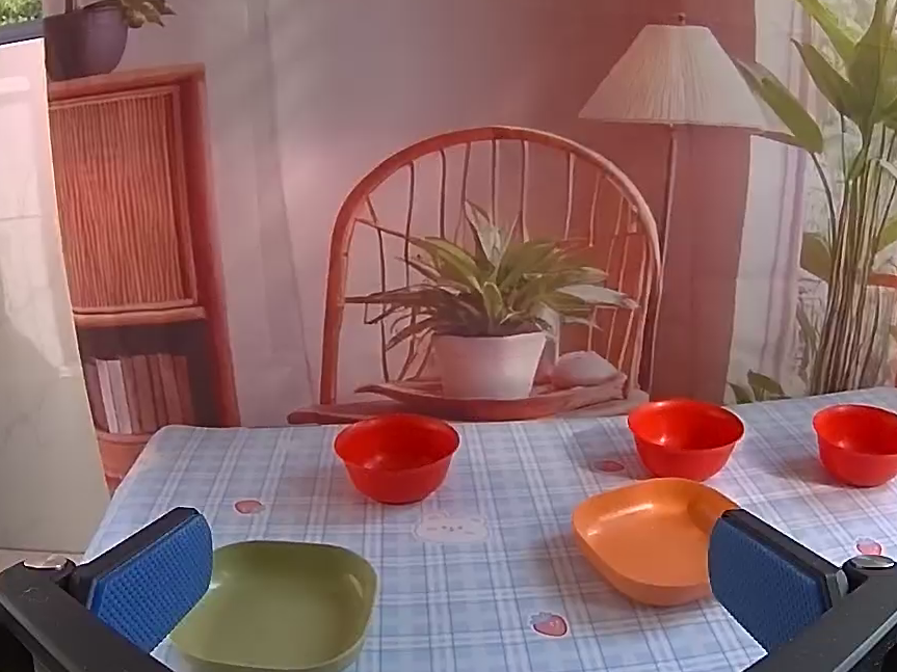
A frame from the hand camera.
Relative to the red bowl at (410, 442), where is the green plate at (283, 616) along the camera's left/right, up/down and forward/back axes? Measure in centimeters. Positive means right and up and forward. -7.8, -9.5, -20.9
Is the red bowl at (410, 442) too wide to fit in a gripper that opens to 4 cm? Write 1 for yes and 0 for no. 1
